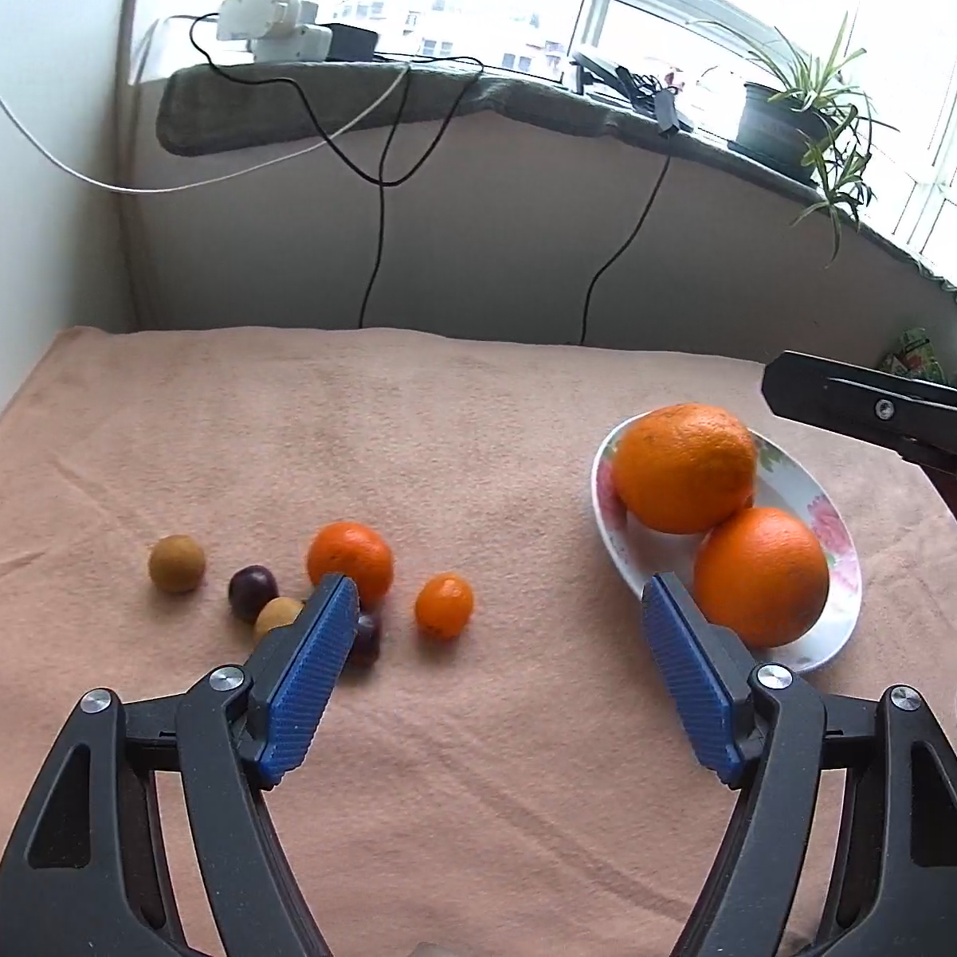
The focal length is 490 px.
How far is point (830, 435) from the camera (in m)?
0.392
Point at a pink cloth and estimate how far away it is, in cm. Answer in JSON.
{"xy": [430, 464], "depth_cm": 26.3}
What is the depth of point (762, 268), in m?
0.528
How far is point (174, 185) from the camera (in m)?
0.328
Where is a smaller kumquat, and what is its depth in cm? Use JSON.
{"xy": [444, 605], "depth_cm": 18.8}
